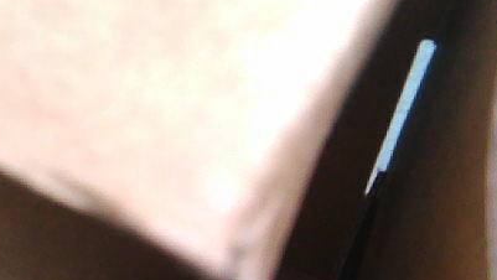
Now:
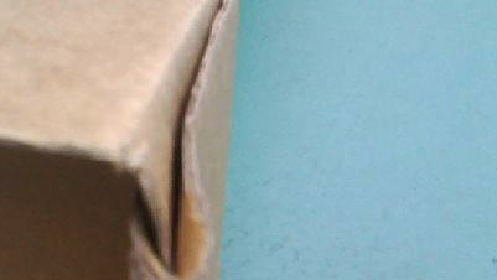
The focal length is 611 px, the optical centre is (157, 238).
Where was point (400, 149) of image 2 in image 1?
out of view
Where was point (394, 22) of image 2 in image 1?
out of view
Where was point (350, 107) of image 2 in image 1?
out of view
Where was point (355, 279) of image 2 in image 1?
out of view
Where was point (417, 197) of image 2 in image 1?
out of view
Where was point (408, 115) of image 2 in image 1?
out of view
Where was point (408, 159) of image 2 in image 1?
out of view
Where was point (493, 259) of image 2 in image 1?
out of view
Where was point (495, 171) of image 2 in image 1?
out of view
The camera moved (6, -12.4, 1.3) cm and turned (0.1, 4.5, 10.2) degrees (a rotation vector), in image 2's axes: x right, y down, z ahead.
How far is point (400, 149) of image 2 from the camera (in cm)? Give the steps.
Same point in image 1: out of view, so can't triangulate
Depth ≈ 30.4 cm
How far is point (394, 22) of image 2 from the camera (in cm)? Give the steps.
Same point in image 1: out of view, so can't triangulate
Depth ≈ 33.9 cm
